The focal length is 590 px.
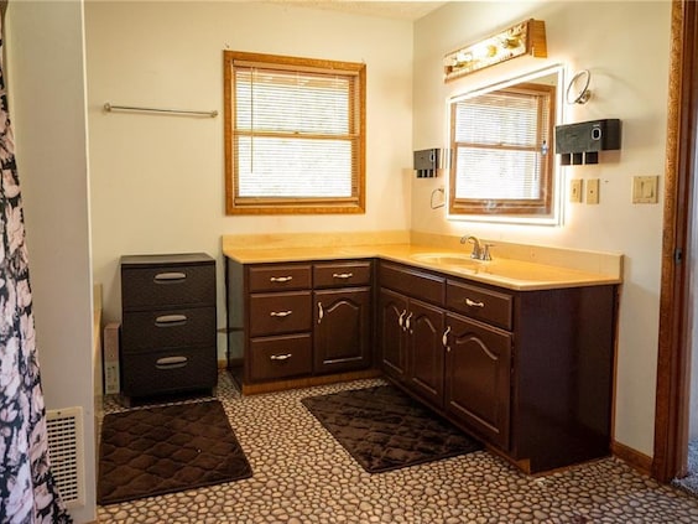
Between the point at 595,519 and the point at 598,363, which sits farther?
the point at 598,363

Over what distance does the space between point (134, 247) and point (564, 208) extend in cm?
244

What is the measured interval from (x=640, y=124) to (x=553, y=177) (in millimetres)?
523

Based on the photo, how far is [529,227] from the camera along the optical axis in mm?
3111

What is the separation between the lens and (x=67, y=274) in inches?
75.5

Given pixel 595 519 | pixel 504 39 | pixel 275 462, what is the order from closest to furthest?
pixel 595 519 < pixel 275 462 < pixel 504 39

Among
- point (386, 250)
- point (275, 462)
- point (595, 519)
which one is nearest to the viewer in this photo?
point (595, 519)

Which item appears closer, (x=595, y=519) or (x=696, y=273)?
(x=595, y=519)

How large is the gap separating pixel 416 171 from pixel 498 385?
1919 millimetres

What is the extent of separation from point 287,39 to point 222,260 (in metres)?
1.49

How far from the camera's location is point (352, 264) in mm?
3525

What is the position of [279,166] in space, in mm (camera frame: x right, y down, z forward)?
(-460, -626, 3881)

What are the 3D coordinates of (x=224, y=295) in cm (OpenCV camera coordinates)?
(-80, 22, 379)

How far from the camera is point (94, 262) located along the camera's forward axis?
3.48m

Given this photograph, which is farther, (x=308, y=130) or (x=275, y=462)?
(x=308, y=130)

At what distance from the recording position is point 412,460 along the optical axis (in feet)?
8.55

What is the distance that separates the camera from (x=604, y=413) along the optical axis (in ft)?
8.58

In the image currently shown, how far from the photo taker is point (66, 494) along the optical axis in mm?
1984

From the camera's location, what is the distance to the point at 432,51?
392 centimetres

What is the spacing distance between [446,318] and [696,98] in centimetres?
136

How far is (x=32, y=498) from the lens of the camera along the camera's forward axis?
63.1 inches

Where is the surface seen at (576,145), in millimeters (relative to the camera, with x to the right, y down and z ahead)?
(1017, -521, 2685)

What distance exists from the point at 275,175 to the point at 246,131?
331 mm
